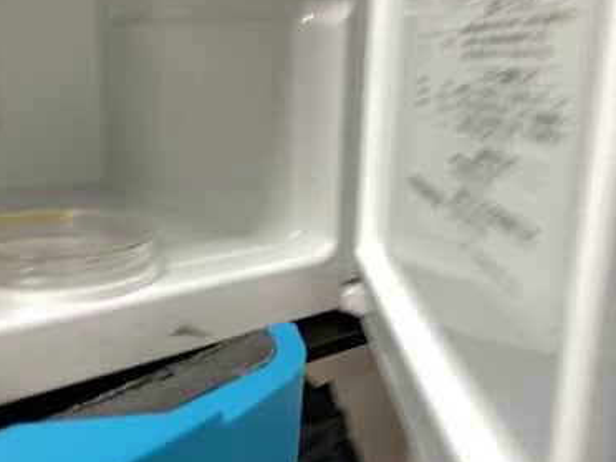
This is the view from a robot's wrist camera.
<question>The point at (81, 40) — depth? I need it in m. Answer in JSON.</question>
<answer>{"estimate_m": 0.539}</answer>
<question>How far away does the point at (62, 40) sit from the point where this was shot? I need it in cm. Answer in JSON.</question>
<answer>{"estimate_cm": 53.1}</answer>
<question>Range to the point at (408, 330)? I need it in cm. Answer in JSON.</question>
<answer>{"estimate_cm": 29.7}</answer>
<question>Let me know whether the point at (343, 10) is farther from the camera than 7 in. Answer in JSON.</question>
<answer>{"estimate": true}</answer>
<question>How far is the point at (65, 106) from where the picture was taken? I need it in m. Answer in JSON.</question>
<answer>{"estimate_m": 0.540}</answer>
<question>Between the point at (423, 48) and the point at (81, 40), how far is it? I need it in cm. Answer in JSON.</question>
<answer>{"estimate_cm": 31.6}</answer>
